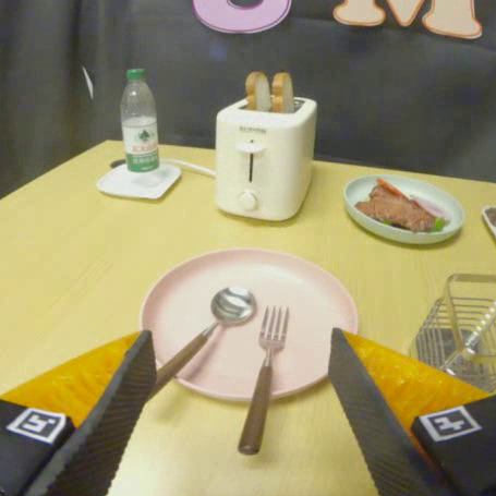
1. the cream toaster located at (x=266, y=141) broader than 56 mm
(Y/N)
Y.
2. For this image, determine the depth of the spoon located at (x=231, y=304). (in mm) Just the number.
349
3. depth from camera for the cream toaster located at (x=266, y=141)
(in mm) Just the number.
459
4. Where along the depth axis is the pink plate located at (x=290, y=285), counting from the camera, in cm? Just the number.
38.5
